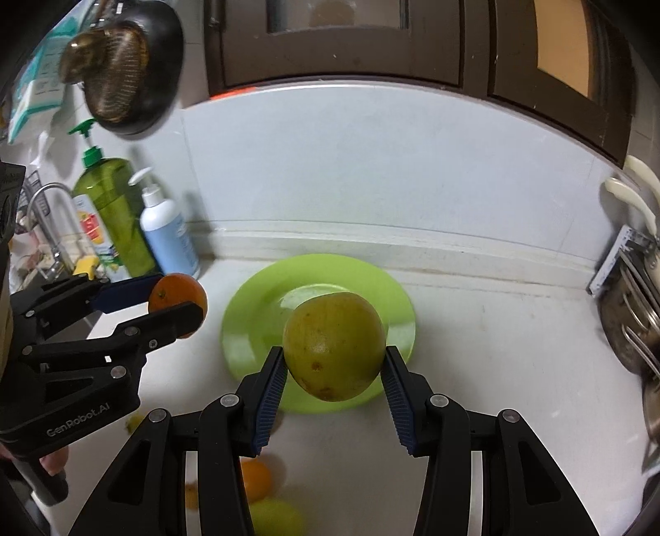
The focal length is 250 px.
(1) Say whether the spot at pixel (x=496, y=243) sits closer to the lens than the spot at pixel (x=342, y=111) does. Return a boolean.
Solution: False
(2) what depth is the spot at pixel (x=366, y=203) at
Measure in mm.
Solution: 318 mm
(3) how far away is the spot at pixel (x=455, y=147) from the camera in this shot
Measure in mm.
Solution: 244 mm
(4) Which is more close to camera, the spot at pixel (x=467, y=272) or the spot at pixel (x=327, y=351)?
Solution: The spot at pixel (x=327, y=351)
